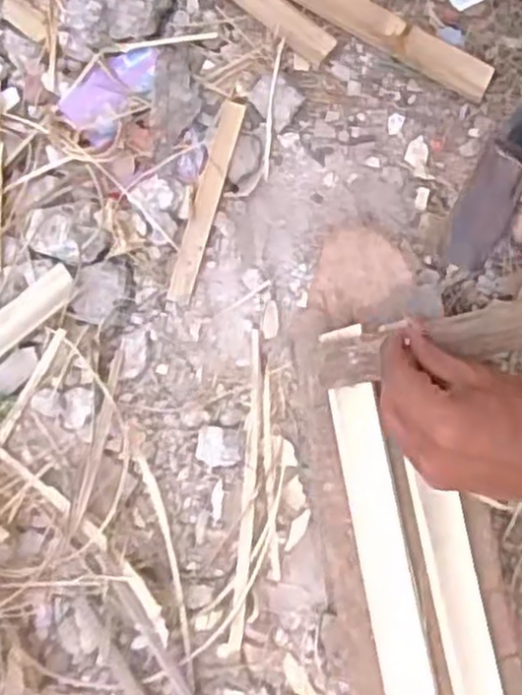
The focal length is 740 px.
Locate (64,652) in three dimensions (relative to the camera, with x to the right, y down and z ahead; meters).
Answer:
(-0.130, 0.199, 0.589)

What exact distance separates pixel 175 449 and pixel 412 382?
0.748 ft

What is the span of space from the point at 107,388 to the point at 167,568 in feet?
0.437

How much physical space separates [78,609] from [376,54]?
46.7 cm

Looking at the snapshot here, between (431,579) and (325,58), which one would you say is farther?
(325,58)

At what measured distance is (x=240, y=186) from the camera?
58.8 cm

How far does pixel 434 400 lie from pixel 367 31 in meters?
0.323

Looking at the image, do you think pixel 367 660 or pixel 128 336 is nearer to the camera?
pixel 367 660

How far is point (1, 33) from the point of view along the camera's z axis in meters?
0.618

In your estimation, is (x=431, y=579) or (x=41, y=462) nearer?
(x=431, y=579)

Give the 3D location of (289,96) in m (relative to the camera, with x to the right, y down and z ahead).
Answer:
(0.022, -0.205, 0.578)

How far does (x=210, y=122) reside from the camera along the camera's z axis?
59.8 cm

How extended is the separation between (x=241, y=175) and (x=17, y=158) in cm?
18.6

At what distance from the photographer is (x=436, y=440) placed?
407 mm

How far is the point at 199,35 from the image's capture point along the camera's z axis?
0.600 metres

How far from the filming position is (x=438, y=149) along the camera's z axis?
567mm

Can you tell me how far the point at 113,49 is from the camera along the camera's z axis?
60.4 centimetres

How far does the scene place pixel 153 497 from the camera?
1.926 ft

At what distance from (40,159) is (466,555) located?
439mm

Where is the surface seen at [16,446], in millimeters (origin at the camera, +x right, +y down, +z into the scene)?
(-175, 64, 596)

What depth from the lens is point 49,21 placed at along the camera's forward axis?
0.612 metres
